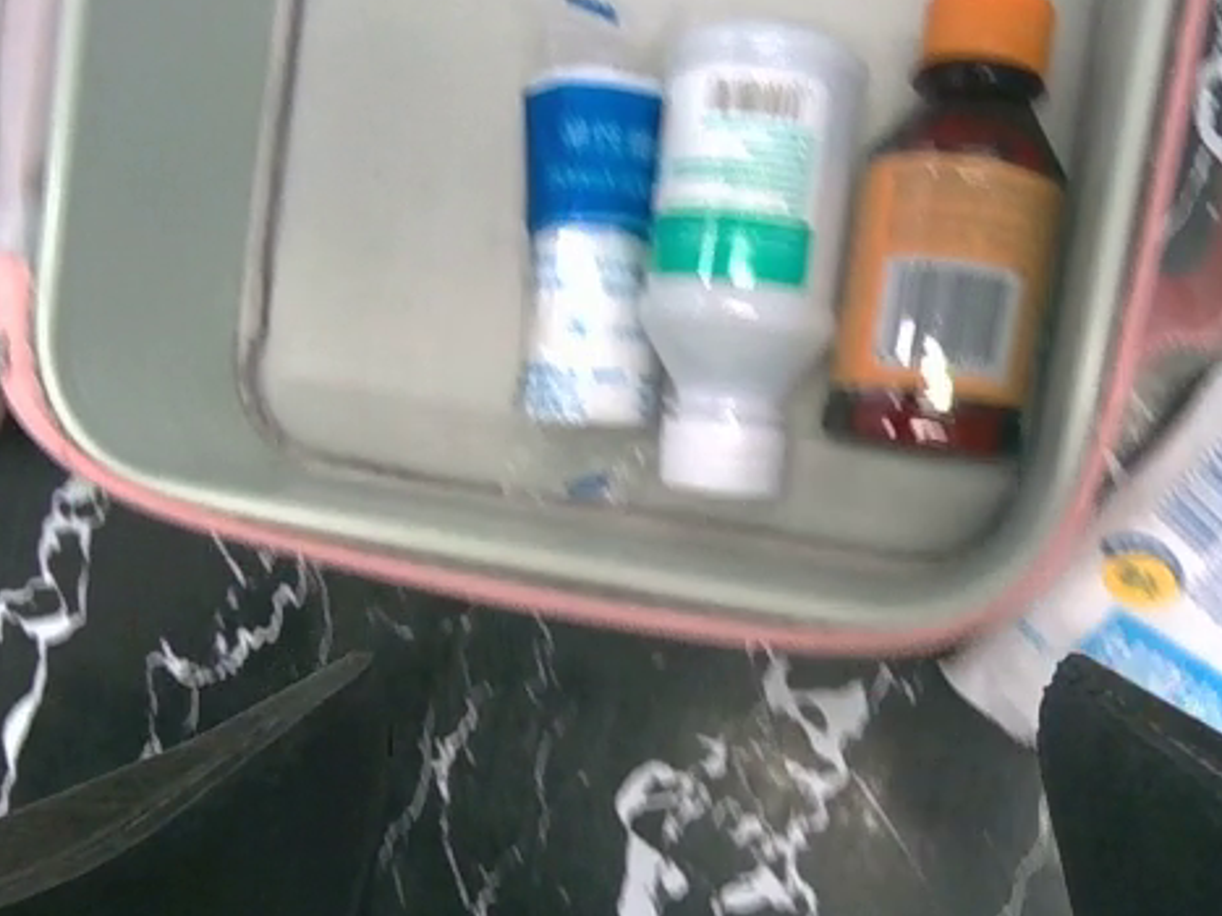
* **the white bottle seen at (768, 79)–the brown bottle seen at (959, 202) distance:** 2 in.
